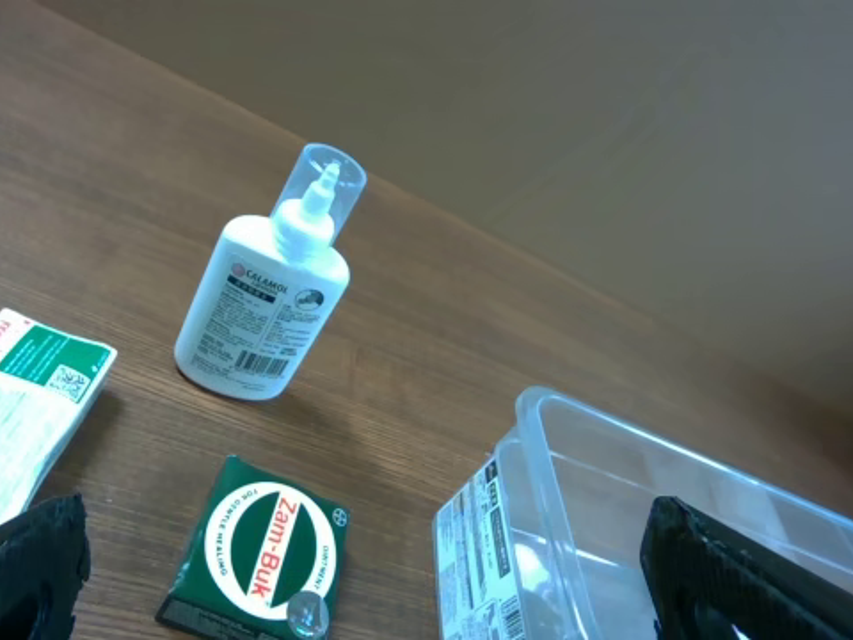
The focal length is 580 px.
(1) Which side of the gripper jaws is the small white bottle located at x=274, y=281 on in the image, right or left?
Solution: left
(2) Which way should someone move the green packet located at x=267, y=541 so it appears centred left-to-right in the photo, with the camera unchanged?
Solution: right
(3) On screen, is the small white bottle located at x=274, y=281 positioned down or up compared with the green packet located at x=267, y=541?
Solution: up
